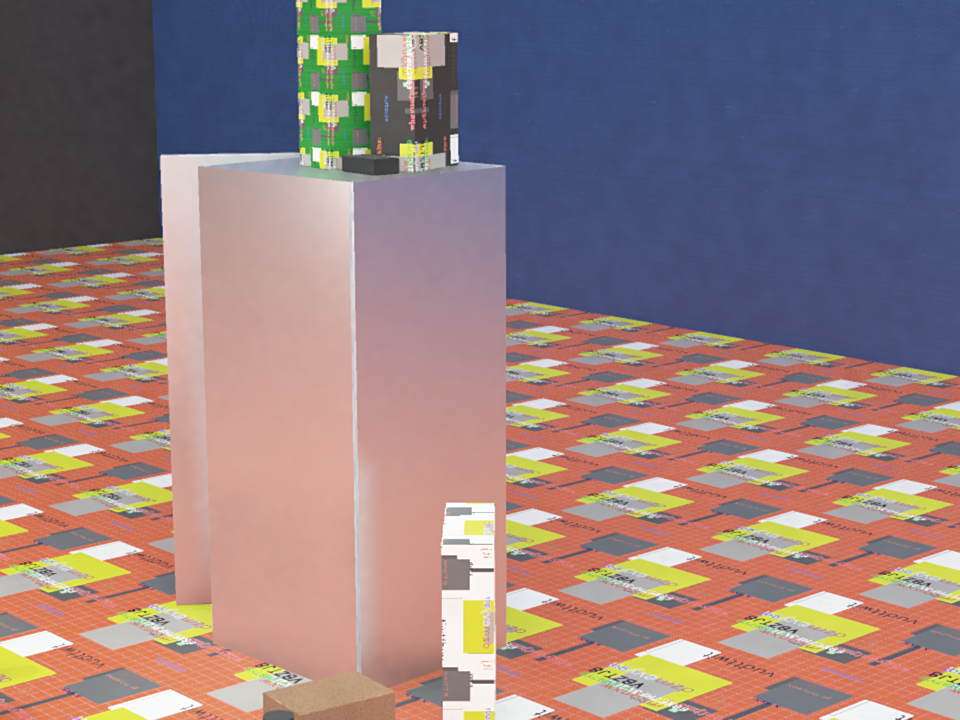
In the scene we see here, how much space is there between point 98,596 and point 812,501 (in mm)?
1126

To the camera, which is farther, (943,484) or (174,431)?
(943,484)

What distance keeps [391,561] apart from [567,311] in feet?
8.469

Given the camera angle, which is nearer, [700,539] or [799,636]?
[799,636]

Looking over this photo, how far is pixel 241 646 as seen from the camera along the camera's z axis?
2.402 metres

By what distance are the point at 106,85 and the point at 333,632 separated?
3.976m

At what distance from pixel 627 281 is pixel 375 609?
251.3 cm

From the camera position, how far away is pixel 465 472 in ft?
7.654

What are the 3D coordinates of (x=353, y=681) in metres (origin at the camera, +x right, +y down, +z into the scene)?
(-0.133, 0.339, 2.081)

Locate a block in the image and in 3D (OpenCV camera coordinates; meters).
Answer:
(370, 164), at (-0.123, -0.219, 2.215)

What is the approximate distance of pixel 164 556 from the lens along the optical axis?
110.47 inches

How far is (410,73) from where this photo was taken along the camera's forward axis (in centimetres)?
222.9

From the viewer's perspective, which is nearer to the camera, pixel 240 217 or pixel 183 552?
pixel 240 217

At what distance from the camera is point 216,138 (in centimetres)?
586.6

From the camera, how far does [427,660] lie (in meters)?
2.329

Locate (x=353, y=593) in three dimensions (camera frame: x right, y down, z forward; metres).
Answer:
(-0.143, 0.265, 2.238)

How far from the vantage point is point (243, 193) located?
2.275 meters

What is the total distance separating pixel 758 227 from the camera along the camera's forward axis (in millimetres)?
4358
